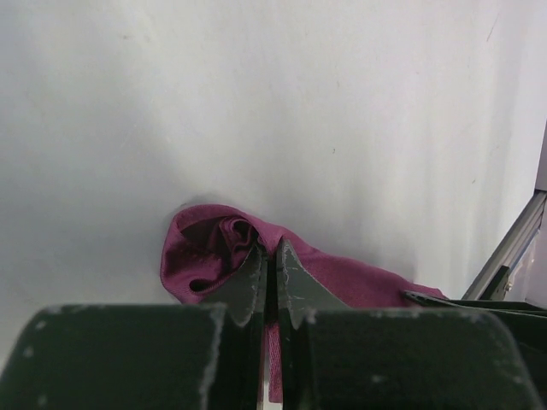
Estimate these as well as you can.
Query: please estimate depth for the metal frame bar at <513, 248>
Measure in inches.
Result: 20.9 inches
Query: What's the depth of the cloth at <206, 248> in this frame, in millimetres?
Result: 134 millimetres
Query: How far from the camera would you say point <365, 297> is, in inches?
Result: 8.4 inches
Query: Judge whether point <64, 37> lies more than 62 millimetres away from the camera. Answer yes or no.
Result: Yes
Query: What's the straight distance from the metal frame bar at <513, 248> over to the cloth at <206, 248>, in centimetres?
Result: 57.6 centimetres
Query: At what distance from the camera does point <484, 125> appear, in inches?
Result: 12.8 inches
